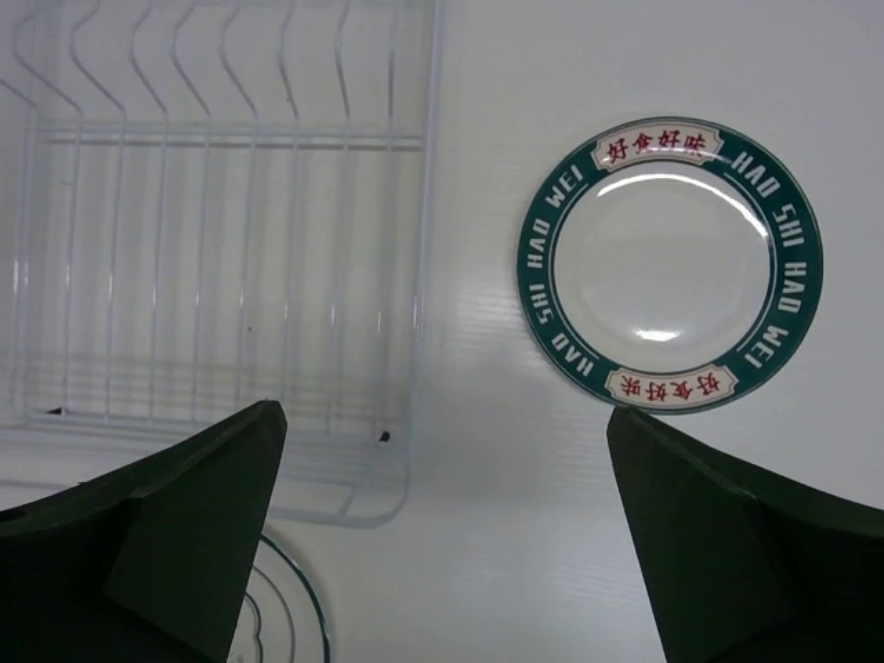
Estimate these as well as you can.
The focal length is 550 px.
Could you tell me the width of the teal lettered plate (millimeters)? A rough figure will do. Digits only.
180
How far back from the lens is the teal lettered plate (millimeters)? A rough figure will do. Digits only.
339
